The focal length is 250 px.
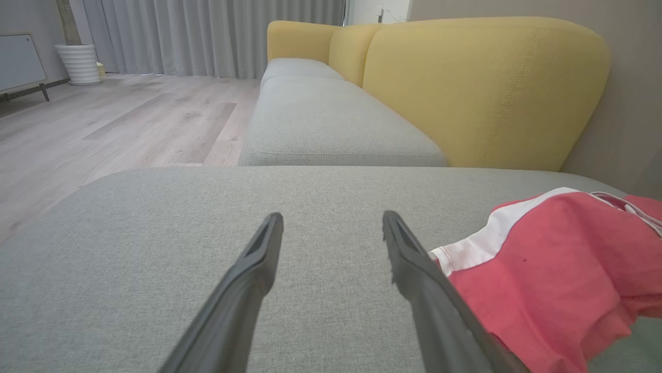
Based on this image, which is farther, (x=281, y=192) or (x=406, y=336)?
(x=281, y=192)

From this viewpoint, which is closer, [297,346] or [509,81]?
[297,346]

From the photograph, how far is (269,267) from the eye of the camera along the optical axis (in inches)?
3.29

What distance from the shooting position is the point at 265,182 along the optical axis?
15.64 inches

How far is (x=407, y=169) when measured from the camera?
0.486 meters

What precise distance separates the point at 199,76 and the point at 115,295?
12.715 ft

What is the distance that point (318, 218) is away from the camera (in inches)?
12.52

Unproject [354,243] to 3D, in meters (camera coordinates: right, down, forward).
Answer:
(0.026, 0.051, 0.285)

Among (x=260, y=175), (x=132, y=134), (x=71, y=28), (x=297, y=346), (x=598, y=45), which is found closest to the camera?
(x=297, y=346)

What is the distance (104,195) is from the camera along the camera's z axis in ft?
1.139

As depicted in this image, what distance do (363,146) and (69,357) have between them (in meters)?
0.609

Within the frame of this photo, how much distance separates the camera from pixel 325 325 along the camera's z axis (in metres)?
0.208

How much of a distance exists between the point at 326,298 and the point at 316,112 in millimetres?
663

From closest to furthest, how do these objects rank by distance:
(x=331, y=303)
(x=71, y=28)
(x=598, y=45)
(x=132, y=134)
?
(x=331, y=303) → (x=598, y=45) → (x=132, y=134) → (x=71, y=28)

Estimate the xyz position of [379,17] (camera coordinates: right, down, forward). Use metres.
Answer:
(0.411, -1.527, 2.102)

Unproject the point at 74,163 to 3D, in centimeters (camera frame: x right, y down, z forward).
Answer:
(-121.5, -16.1, 113.7)

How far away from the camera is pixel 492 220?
0.287 meters

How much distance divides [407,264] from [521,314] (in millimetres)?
201

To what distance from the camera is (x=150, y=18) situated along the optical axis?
291.7 centimetres

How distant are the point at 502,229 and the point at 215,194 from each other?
36.5 centimetres

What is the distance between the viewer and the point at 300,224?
307 mm

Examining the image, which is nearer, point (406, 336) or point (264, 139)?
point (406, 336)

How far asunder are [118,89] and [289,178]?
117.88 inches
